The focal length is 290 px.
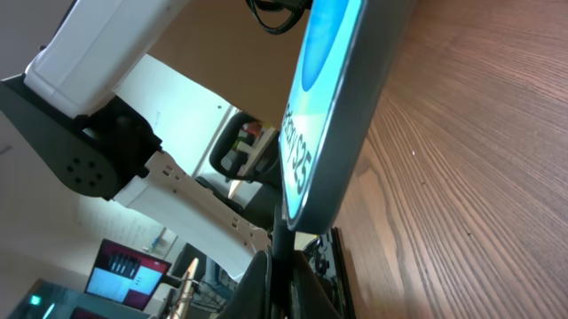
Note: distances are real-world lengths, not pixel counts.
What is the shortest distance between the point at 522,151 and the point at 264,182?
1.482 metres

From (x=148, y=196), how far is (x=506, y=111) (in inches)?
16.90

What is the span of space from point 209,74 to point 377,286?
2.290 feet

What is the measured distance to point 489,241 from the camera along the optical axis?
0.961 ft

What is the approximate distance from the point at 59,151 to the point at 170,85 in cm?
236.5

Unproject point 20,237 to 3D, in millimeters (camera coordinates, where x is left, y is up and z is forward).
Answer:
(2785, -841, 3050)

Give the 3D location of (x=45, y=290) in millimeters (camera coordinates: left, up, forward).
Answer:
(2618, -1466, 3170)

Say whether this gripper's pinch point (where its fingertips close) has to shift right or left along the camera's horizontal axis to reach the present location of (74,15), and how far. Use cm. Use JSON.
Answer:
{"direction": "left", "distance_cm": 16.0}

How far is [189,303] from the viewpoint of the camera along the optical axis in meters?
1.550

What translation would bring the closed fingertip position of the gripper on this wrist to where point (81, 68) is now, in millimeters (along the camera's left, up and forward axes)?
(168, 111, 146)

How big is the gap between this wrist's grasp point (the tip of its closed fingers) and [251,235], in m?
0.296

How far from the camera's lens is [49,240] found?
3.083 m

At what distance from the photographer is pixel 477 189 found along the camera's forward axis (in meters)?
0.332

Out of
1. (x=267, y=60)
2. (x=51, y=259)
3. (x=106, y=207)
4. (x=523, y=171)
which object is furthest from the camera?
(x=51, y=259)

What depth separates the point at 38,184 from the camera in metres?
2.814

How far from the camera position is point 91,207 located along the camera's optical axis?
2.953 m

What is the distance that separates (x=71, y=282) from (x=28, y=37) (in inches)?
106.46

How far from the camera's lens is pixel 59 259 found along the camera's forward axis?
3.182m

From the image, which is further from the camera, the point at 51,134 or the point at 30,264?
the point at 30,264

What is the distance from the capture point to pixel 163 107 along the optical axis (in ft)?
8.207

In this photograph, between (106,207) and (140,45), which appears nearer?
(140,45)

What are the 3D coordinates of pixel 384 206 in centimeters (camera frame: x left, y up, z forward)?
(-16.7, -7.7, 46.3)

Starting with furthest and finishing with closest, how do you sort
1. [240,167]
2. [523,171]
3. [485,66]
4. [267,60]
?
[240,167] → [267,60] → [485,66] → [523,171]

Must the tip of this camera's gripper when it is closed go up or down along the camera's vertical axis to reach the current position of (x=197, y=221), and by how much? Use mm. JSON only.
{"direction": "down", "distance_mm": 37}

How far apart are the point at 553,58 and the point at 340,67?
42.5 centimetres

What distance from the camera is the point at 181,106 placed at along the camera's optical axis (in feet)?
8.207

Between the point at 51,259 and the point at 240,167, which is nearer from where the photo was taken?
the point at 240,167
